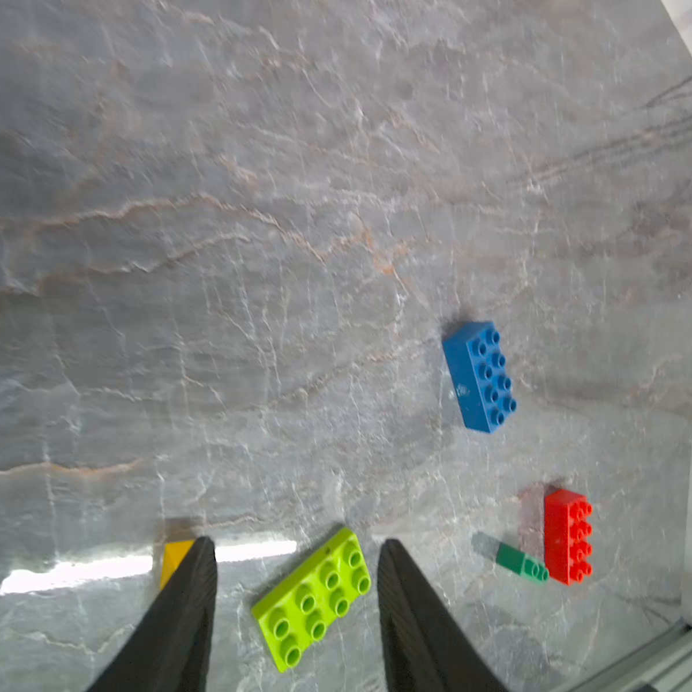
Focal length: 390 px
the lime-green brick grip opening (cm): 3.5
